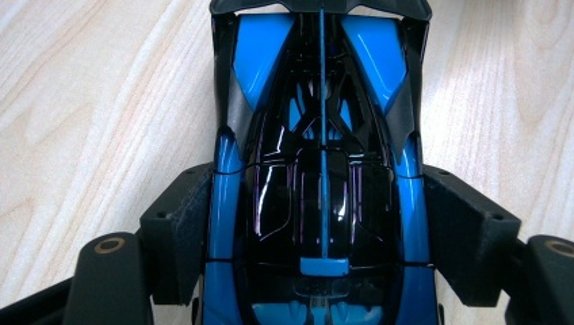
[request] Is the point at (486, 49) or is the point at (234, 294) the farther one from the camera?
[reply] The point at (486, 49).
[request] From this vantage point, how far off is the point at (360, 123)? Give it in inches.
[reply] ~3 in.
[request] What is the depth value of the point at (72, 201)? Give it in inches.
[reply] ~4 in.
